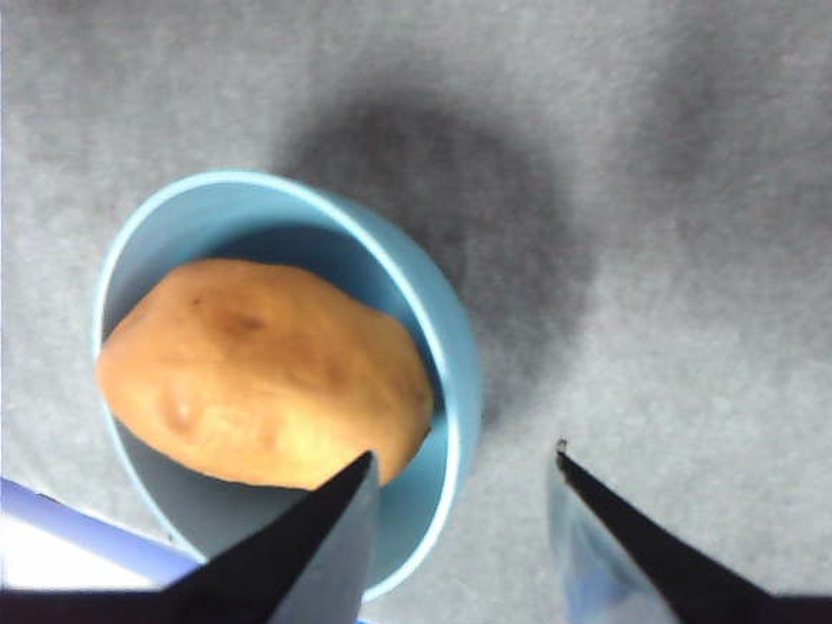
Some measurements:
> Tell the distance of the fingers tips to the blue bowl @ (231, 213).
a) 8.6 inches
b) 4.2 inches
b
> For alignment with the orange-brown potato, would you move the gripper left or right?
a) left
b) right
a
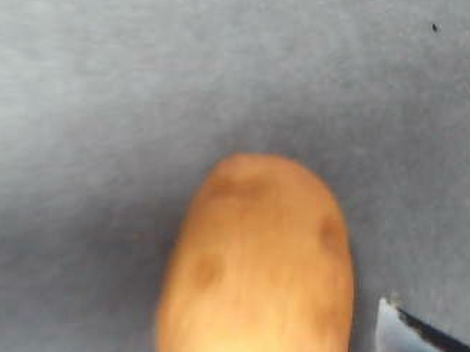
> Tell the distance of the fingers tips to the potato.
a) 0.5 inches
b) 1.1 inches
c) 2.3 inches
c
